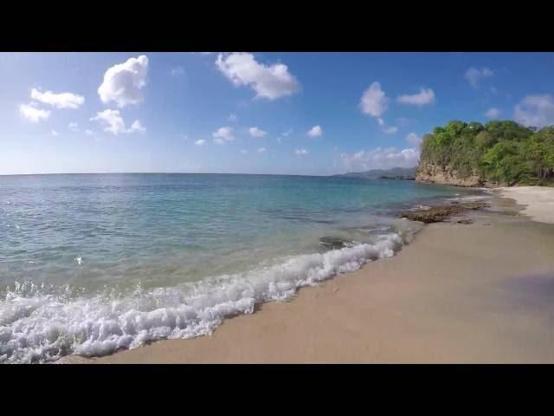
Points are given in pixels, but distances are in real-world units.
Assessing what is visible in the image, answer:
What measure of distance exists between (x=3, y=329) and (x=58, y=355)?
1240mm

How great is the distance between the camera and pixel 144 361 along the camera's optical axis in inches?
139

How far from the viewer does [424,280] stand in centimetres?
638

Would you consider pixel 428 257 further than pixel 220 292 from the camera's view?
Yes

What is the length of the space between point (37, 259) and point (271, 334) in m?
7.74

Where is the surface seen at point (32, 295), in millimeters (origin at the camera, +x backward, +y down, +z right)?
(-5375, 1801, -5061)

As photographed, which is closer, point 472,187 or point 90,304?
point 90,304

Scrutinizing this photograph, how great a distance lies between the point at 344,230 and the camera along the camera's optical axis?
12258 millimetres

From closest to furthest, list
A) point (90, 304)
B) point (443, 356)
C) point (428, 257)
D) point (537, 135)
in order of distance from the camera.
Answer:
point (443, 356)
point (90, 304)
point (428, 257)
point (537, 135)

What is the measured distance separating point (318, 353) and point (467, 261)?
661cm

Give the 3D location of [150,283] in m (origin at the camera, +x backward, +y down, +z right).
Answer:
(-6.00, 1.75, -2.93)

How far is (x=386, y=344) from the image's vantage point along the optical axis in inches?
152

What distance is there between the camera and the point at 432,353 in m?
3.67

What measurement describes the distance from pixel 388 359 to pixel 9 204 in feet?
105

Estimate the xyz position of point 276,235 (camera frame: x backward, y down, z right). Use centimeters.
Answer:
(-1116, 117, -2)

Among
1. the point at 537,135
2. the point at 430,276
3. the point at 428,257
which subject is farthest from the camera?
the point at 537,135

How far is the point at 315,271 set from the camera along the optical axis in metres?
6.80

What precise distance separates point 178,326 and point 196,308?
0.48 meters

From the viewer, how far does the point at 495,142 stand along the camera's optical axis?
75.7 metres

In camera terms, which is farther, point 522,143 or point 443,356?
point 522,143

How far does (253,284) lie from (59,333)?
3345mm

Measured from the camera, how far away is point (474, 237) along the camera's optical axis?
11070mm

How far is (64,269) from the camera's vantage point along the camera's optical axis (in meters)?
6.77
